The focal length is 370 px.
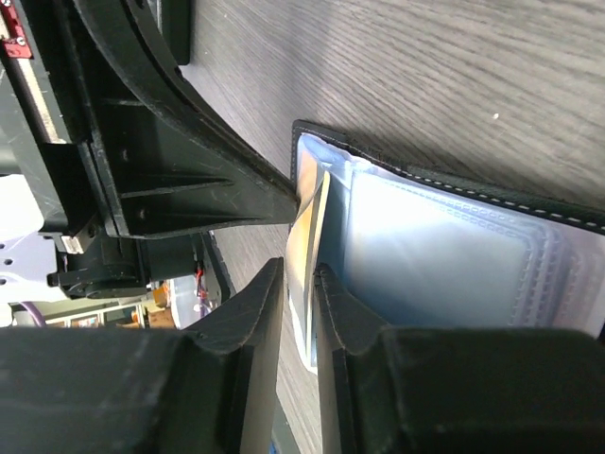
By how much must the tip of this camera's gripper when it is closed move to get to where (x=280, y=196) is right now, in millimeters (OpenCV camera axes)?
(-8, -32, 22)

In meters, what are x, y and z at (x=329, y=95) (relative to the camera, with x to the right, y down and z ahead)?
(0.011, -0.056, 0.156)

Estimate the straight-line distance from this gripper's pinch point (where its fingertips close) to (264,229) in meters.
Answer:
0.110

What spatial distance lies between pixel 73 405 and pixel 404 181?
0.096 meters

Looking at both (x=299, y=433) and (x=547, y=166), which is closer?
(x=547, y=166)

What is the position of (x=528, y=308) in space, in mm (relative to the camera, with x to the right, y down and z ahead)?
(48, 18, 79)

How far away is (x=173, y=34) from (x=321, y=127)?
26.8cm

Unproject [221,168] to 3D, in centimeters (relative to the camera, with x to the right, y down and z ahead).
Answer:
(-3.6, -2.5, 16.2)

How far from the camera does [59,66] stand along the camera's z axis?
11.9 centimetres

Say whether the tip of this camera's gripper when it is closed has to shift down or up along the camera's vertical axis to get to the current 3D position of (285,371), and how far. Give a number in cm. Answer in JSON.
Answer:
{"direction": "down", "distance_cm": 8.1}

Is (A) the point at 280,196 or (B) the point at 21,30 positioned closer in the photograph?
(B) the point at 21,30

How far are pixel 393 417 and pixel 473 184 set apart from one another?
74 mm

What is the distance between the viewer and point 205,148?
0.151m

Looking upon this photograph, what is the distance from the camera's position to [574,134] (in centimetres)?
7.5

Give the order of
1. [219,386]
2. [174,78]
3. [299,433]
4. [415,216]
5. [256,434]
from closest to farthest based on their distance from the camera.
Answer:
[219,386] < [256,434] < [415,216] < [174,78] < [299,433]

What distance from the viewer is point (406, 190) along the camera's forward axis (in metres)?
0.107

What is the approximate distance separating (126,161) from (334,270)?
0.320 feet

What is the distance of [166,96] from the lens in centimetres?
14.2

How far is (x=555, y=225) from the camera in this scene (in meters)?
0.074

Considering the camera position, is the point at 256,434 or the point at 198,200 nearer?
the point at 256,434

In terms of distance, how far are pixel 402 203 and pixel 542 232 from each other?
0.129ft

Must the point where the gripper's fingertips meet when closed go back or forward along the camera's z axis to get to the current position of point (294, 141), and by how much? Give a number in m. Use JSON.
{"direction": "forward", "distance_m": 0.034}

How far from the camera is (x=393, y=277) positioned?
0.372 ft

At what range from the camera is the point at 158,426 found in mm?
33

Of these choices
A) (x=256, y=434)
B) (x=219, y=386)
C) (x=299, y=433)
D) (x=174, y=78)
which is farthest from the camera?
(x=299, y=433)

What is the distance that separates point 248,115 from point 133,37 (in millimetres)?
120

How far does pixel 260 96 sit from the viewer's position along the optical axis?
226 mm
